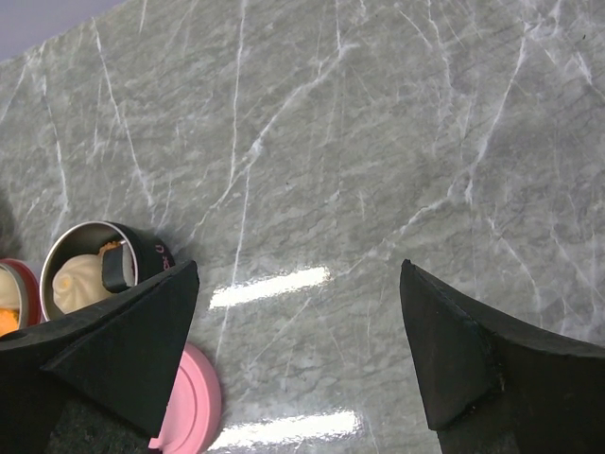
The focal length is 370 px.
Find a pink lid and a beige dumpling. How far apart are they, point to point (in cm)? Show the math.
Pink lid: pixel (192, 418), depth ≈ 34.6 cm
Beige dumpling: pixel (78, 288), depth ≈ 33.2 cm
Difference across the image ≈ 15.8 cm
Depth difference = 34.6 − 33.2 = 1.4 cm
Total distance = √(difference across the image² + depth difference²) = √(15.8² + 1.4²) = 15.9 cm
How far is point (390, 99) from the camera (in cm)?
36.4
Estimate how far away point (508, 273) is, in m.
0.308
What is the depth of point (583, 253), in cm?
29.5
